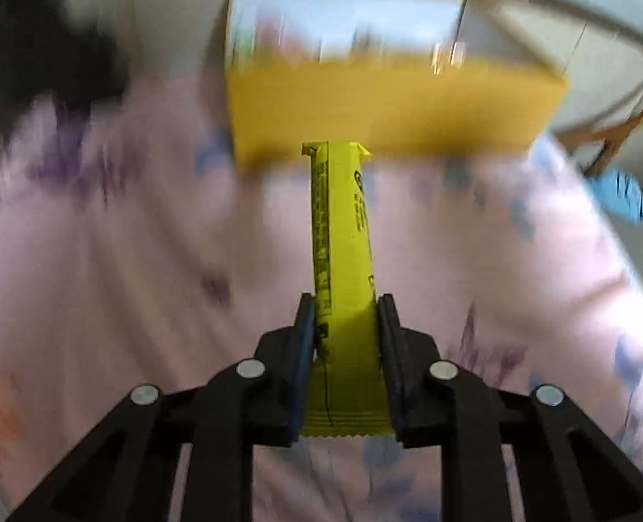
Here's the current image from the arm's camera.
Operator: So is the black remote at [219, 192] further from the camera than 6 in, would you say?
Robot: I'd need a view that shows the black remote, and this one doesn't.
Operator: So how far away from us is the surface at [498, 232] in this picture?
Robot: Relative to the camera, the surface at [498, 232] sits at a depth of 11.8 in.
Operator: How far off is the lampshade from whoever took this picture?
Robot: I don't see a lampshade.
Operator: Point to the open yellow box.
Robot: [391, 119]
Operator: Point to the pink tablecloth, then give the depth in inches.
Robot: [117, 285], 9.8 in
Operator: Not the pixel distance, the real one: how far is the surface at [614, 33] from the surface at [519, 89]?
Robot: The Euclidean distance from the surface at [614, 33] to the surface at [519, 89] measures 23.9 in.
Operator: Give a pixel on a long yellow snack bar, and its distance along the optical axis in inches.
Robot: [343, 245], 5.1 in
